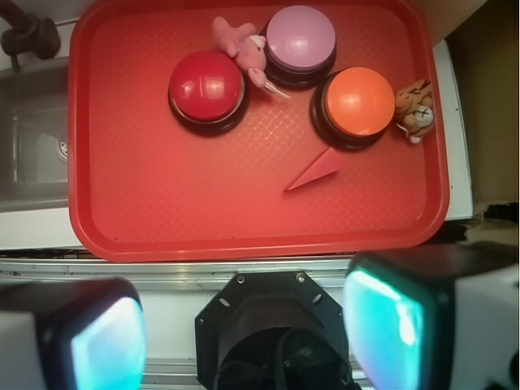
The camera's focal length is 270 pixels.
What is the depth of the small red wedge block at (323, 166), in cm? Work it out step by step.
True size ~ 5.3 cm
Edges: (300, 186), (340, 153)
Size in pixels = sqrt((340 - 300)**2 + (186 - 153)**2) = 52 px
Depth = focal length * true size / size in pixels = 270 * 5.3 / 52 = 27.5 cm
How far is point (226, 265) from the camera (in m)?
0.287
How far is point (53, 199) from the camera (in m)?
0.292
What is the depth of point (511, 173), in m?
0.262
